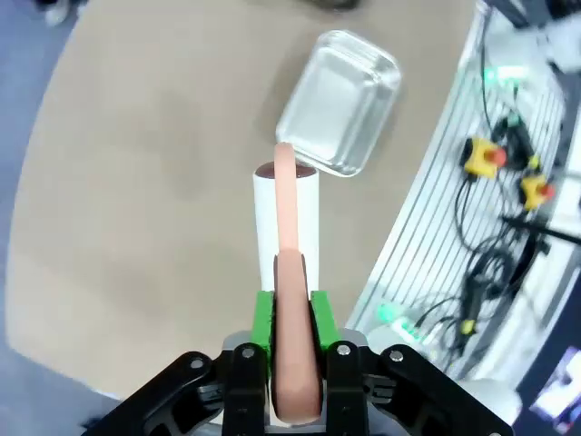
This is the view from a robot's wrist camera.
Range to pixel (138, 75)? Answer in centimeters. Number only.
39.9
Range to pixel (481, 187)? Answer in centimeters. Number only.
71.2
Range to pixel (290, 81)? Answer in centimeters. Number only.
44.3
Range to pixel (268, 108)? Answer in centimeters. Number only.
44.6
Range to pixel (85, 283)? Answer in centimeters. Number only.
44.6
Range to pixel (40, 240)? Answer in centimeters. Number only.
41.6
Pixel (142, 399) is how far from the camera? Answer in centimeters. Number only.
8.1
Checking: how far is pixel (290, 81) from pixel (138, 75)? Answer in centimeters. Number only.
21.9
